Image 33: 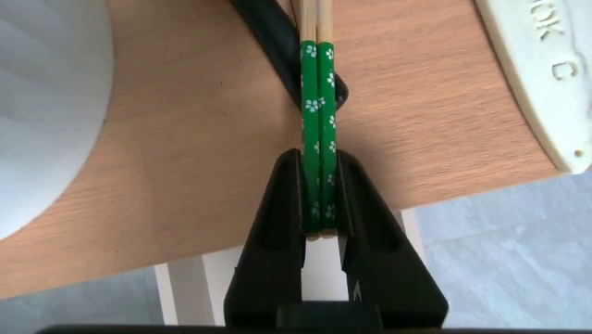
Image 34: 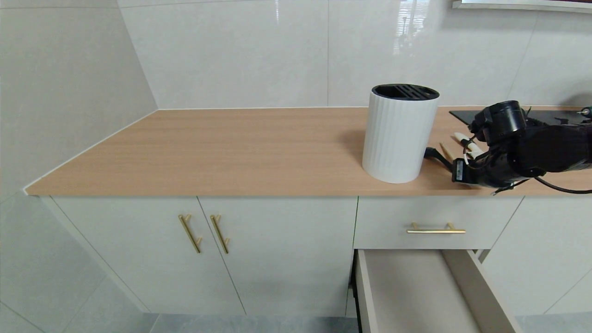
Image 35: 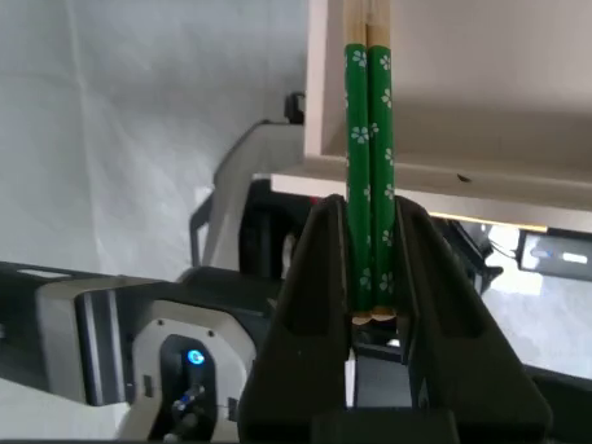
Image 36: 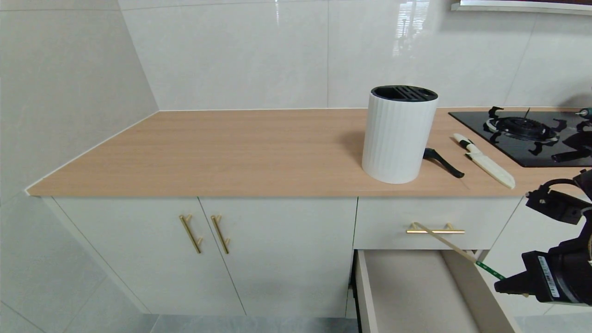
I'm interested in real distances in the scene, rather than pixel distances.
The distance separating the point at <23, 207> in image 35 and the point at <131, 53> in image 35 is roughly 0.462 m.
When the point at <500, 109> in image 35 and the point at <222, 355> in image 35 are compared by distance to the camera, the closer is the point at <222, 355> in image 35.
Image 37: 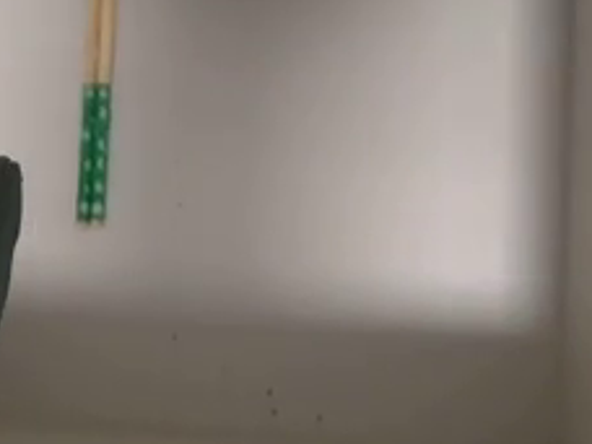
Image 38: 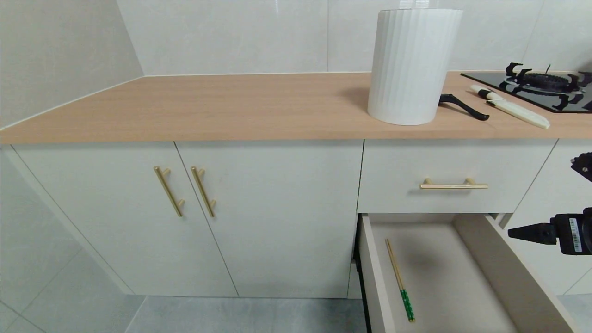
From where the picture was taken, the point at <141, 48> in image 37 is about 0.461 m away.
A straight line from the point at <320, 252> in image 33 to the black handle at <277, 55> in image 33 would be 0.455 m long.
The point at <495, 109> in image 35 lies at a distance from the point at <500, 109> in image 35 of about 0.006 m.
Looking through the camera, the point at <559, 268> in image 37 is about 0.437 m away.
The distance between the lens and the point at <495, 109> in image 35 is 0.494 m.
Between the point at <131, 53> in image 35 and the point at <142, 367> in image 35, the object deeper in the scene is the point at <131, 53> in image 35.
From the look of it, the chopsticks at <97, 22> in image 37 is 0.460 m from the camera.
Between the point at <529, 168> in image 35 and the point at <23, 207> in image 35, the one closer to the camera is the point at <529, 168> in image 35.
